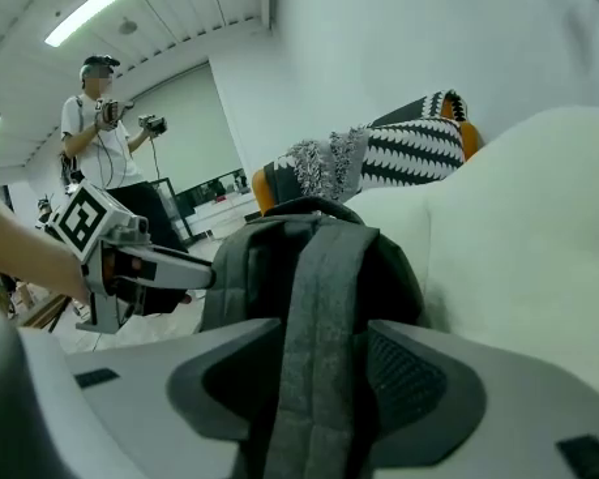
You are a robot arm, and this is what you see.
In this picture, how far from the camera is point <339, 52>? Report lengths in millimetres.
Answer:
943 mm
Given 300 mm, is point <457, 153> nearer the camera than that?
Answer:
no
Point <424, 259> nearer to the lens than point <313, 153>?
Answer:
yes
